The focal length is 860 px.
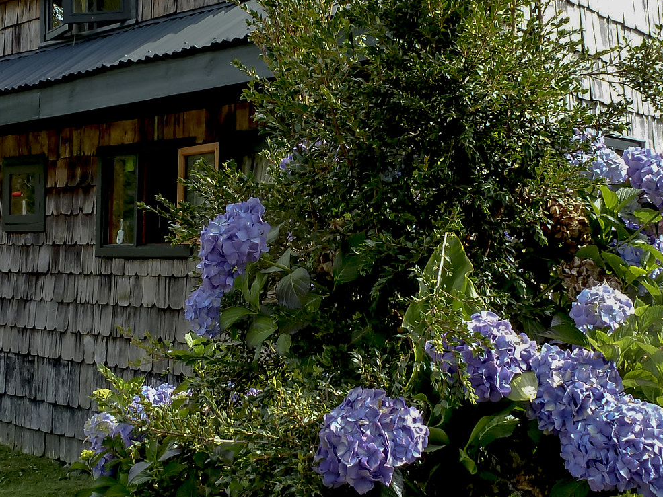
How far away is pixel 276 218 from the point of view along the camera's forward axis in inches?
110

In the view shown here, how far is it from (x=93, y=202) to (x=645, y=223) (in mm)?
5445

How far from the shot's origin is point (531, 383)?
2.22 m

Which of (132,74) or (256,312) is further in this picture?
(132,74)

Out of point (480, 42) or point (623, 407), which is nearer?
point (623, 407)

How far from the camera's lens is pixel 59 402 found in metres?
7.59

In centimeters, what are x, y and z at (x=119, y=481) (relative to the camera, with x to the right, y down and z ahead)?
(-70, 76, 283)

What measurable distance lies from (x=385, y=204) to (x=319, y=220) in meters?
0.26

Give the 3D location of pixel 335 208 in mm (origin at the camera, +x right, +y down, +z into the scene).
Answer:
(11, -124, 2662)

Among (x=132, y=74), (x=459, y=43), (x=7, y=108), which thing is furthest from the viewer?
(x=7, y=108)

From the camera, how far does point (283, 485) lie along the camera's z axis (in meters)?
2.18

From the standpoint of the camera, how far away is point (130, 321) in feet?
23.0

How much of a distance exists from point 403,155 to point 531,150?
40 centimetres

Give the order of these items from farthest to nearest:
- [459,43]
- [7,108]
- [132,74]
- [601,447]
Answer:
[7,108]
[132,74]
[459,43]
[601,447]

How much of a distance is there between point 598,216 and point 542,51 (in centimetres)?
56

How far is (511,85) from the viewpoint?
2.63 metres

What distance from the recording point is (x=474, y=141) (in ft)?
8.61

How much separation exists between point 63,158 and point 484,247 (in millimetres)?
5820

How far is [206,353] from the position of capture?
2.92m

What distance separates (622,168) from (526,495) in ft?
4.12

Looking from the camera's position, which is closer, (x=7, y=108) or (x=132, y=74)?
(x=132, y=74)

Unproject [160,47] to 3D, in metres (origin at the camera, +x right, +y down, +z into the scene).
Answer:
(-1.37, -1.61, 6.77)

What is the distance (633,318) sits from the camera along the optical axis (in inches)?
95.8
